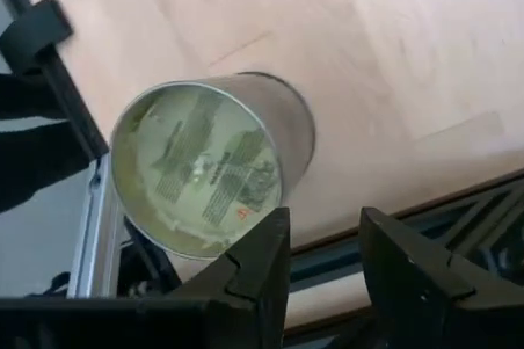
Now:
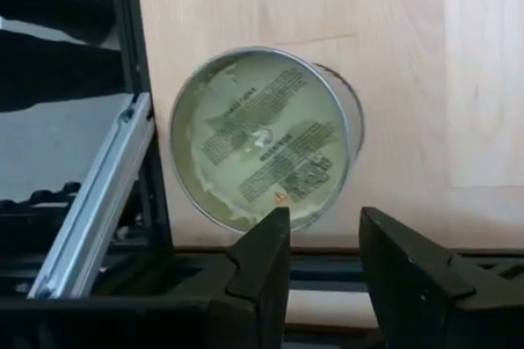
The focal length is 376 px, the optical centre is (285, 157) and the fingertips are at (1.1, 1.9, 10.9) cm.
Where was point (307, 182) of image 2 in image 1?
[260, 189]
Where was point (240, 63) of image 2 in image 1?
[158, 102]
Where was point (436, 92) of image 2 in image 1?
[364, 57]
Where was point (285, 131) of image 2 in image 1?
[222, 150]
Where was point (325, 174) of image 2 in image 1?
[272, 176]
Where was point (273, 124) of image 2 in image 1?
[209, 148]
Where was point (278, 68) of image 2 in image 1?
[194, 95]
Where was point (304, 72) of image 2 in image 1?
[214, 92]
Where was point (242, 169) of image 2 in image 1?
[199, 198]
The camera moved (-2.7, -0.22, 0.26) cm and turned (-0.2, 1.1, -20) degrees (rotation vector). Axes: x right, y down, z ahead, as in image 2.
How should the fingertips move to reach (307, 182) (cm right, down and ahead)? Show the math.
Match in image 1: (260, 189)
Lens distortion: small
With the camera's turn undone = (260, 189) rotated by (0.2, -1.1, 20) degrees = (244, 176)
Parallax in x = 244 − 307 = -63 px
Pixels from centre = 244 − 285 = -41 px
Depth = (focal length × move right − pixels from centre × move ahead) / parallax = (376 × (-2.7) − (-41) × 0.26) / (-63) = (-1015.2 − (-10.66)) / (-63) = -1004.54 / (-63) = 15.9 cm
Right of the camera = (x − centre x) × depth / focal length = (307 − 285) × 15.9 / 376 = 0.9 cm
Down from the camera = (y − centre y) × depth / focal length = (182 − 157) × 15.9 / 376 = 1.1 cm
Offset = (right, down, depth) − fingertips = (0.9, 1.1, 15.9) − (1.1, 1.9, 10.9) = (-0.2, -0.8, 5.0) cm
If I closed now, would that point be between the fingertips? no
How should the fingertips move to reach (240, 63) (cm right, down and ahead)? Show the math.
Match in image 1: (158, 102)
Lens distortion: small
With the camera's turn undone = (158, 102) rotated by (0.2, -1.1, 20) degrees = (177, 59)
Parallax in x = 177 − 240 = -63 px
Pixels from centre = 177 − 285 = -108 px
Depth = (focal length × move right − pixels from centre × move ahead) / parallax = (376 × (-2.7) − (-108) × 0.26) / (-63) = (-1015.2 − (-28.08)) / (-63) = -987.12 / (-63) = 15.7 cm
Right of the camera = (x − centre x) × depth / focal length = (240 − 285) × 15.7 / 376 = -1.9 cm
Down from the camera = (y − centre y) × depth / focal length = (63 − 157) × 15.7 / 376 = -3.9 cm
Offset = (right, down, depth) − fingertips = (-1.9, -3.9, 15.7) − (1.1, 1.9, 10.9) = (-3.0, -5.8, 4.8) cm
If I closed now, would that point be between the fingertips? no
